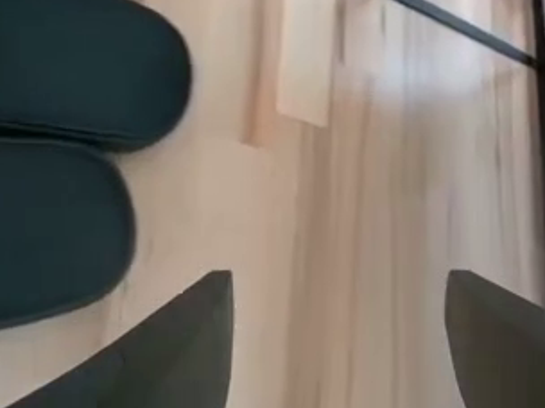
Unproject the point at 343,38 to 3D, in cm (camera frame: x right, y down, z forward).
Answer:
(5.1, -11.8, 40.7)

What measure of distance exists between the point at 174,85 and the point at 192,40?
0.06m

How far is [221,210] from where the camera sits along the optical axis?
1.092 ft

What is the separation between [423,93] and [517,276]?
0.17 meters

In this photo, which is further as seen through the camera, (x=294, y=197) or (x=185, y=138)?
(x=294, y=197)

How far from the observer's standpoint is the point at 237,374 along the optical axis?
32.3 centimetres

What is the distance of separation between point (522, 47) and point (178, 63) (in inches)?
14.88

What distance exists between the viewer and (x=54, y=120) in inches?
10.25

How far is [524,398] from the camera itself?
0.08 metres

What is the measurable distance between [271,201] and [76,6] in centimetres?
15.2

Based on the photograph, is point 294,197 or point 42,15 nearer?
point 42,15

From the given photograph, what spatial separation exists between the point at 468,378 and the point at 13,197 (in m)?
0.21

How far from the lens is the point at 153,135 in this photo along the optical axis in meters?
0.29

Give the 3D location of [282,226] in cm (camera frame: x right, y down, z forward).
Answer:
(0.6, 1.3, 35.4)

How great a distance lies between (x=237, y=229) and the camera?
336 millimetres

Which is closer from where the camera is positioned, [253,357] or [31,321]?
[31,321]

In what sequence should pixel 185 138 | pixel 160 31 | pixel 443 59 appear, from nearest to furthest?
pixel 160 31 → pixel 185 138 → pixel 443 59

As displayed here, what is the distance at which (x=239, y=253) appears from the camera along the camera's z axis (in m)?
0.34

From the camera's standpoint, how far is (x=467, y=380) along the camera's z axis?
0.10 meters

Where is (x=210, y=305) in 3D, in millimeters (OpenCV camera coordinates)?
(-9, 15, 88)

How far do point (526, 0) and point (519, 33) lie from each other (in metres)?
0.04

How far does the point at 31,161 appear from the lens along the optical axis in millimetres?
250

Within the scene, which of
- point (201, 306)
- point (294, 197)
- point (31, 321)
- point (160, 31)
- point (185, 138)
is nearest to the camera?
point (201, 306)
